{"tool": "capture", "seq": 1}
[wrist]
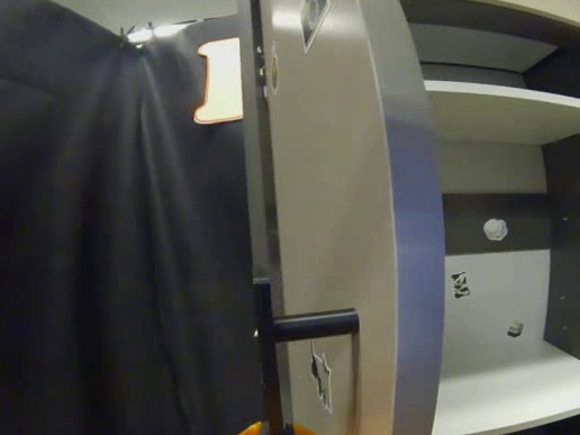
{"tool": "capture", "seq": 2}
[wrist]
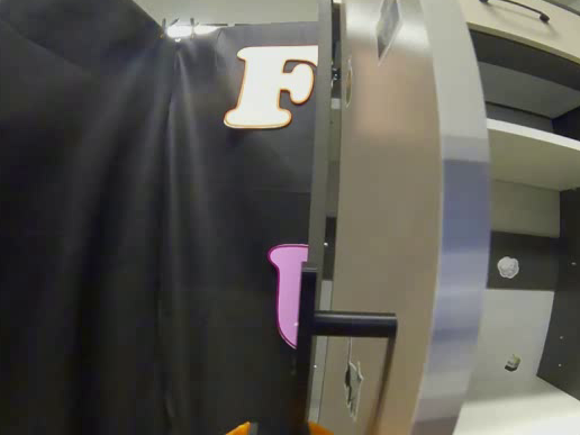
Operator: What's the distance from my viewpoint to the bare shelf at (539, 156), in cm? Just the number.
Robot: 41.7
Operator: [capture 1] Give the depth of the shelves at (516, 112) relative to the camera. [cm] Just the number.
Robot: 39.6
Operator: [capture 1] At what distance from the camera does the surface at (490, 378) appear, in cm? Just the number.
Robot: 45.9
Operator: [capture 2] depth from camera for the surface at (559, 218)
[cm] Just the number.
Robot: 58.7
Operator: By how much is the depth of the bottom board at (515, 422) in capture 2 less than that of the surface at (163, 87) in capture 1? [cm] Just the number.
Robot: 60.7
